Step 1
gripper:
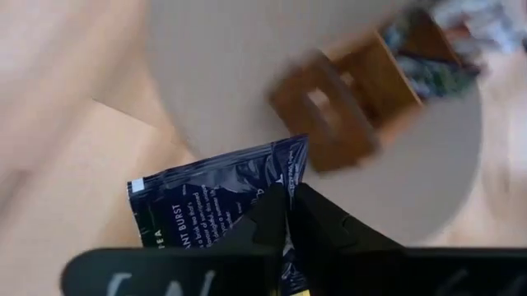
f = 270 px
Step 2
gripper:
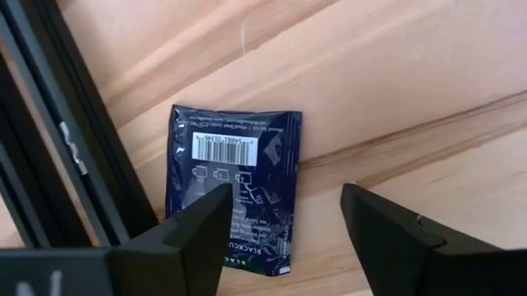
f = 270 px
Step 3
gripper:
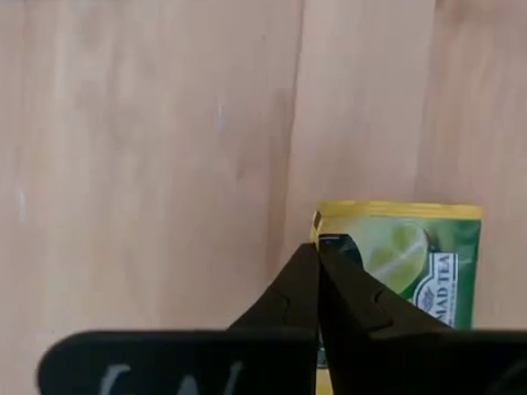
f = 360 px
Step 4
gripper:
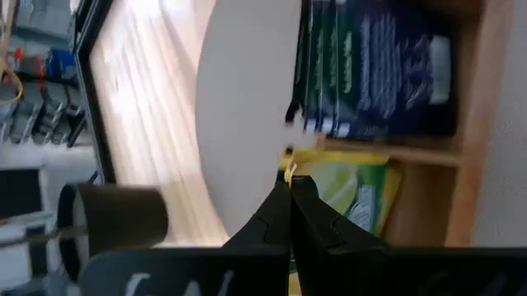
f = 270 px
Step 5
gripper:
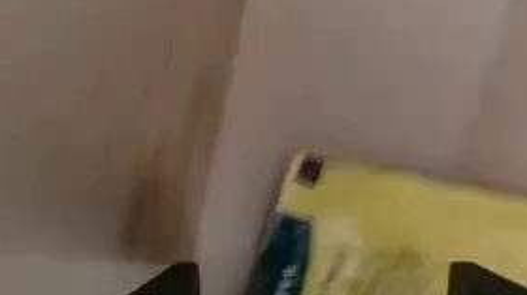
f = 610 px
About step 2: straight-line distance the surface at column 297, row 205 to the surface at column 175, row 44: 90 mm
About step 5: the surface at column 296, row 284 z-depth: 117 mm
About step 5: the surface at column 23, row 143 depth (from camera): 100 mm
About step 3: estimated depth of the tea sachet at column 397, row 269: 117 mm
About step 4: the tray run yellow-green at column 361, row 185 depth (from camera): 130 mm
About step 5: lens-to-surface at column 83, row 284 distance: 112 mm
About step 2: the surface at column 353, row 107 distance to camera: 103 mm
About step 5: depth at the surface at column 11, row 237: 105 mm
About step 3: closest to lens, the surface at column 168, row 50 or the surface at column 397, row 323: The surface at column 397, row 323
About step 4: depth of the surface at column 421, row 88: 128 mm
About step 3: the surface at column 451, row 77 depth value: 127 mm
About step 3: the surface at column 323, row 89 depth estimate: 131 mm
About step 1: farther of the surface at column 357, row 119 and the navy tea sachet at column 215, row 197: The surface at column 357, row 119
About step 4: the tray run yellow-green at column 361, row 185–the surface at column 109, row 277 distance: 117 mm
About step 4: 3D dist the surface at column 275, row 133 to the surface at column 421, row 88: 127 mm
